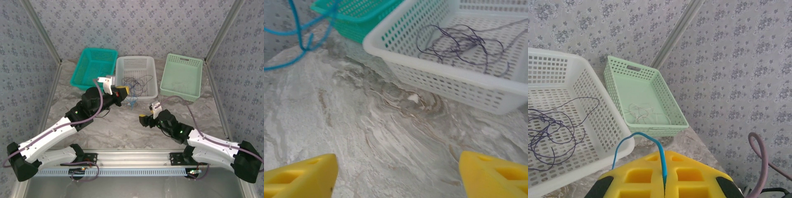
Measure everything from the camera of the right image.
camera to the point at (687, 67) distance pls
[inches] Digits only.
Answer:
32
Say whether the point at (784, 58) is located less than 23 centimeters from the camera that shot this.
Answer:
No
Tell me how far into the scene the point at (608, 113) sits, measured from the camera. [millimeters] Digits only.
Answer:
422
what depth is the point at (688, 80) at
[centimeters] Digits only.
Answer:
82
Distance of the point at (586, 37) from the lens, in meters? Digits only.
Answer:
0.58
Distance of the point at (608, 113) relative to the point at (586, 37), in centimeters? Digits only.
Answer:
33
